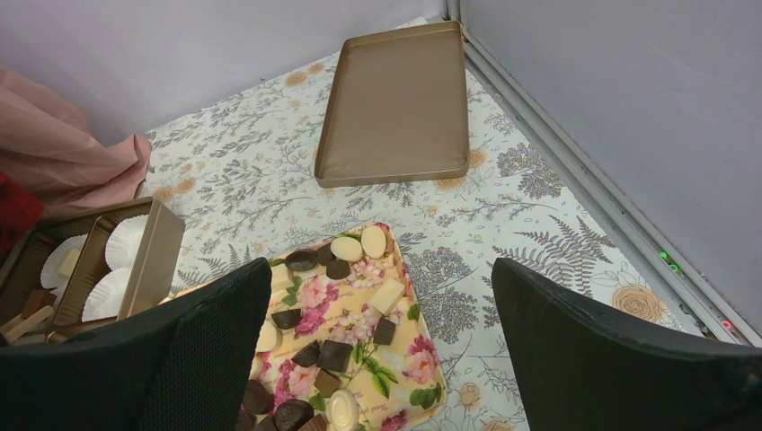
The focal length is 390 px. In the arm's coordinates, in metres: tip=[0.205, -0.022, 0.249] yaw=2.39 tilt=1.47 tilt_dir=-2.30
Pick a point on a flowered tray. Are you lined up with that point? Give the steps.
Flowered tray: at (393, 377)
Going straight down, the gripper lands at: (441, 385)
Error right in the image ≈ -0.046 m
Error up in the image ≈ 0.011 m
Image right, in the arm's axes = (cos(yaw), sin(yaw)) = (cos(2.39), sin(2.39)) = (-0.731, 0.683)
Image up, in the arm's axes = (-sin(yaw), cos(yaw)) = (-0.683, -0.731)
Move = error right · image right + error up · image up = -0.046 · (-0.731, 0.683) + 0.011 · (-0.683, -0.731) = (0.026, -0.039) m
Target = tip + move = (0.205, -0.022) + (0.026, -0.039) = (0.231, -0.061) m
Distance to move = √(0.026² + (-0.039)²) = 0.047 m
Lined up (within 0.02 m)? 0.047 ≥ 0.02, so no
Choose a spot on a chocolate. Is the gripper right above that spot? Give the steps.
Chocolate: at (305, 358)
Going straight down, the gripper lands at: (441, 385)
Error right in the image ≈ -0.128 m
Error up in the image ≈ 0.028 m
Image right, in the arm's axes = (cos(yaw), sin(yaw)) = (cos(2.39), sin(2.39)) = (-0.731, 0.683)
Image up, in the arm's axes = (-sin(yaw), cos(yaw)) = (-0.683, -0.731)
Move = error right · image right + error up · image up = -0.128 · (-0.731, 0.683) + 0.028 · (-0.683, -0.731) = (0.074, -0.108) m
Target = tip + move = (0.205, -0.022) + (0.074, -0.108) = (0.279, -0.130) m
Distance to move = √(0.074² + (-0.108)²) = 0.131 m
Lined up (within 0.02 m)? 0.131 ≥ 0.02, so no
